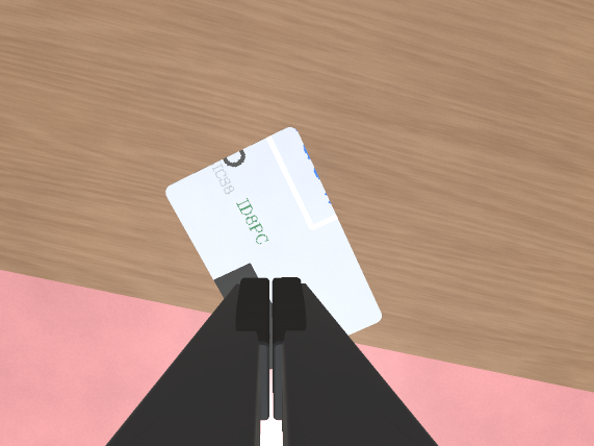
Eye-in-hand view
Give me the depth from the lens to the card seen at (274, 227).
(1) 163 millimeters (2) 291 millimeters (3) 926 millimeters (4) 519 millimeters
(1) 163 millimeters
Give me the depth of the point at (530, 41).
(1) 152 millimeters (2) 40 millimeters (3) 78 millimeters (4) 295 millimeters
(1) 152 millimeters
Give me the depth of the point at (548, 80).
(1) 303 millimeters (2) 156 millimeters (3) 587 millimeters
(2) 156 millimeters
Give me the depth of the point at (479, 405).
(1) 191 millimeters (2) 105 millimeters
(1) 191 millimeters
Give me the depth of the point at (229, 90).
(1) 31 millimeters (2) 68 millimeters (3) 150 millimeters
(3) 150 millimeters
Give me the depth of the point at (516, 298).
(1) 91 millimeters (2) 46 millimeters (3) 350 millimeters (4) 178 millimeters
(4) 178 millimeters
